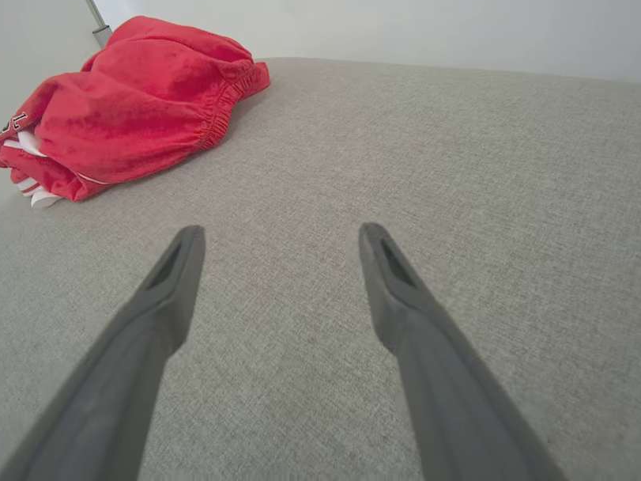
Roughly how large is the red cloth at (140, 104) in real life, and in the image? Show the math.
True size ≈ 21.8 cm
Opposite edges: (37, 180), (231, 39)
Size in pixels = √((231 - 37)² + (180 - 39)²) = 240 px
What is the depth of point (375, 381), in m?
0.148
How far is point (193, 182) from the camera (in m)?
0.300
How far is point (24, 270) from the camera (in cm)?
30.0
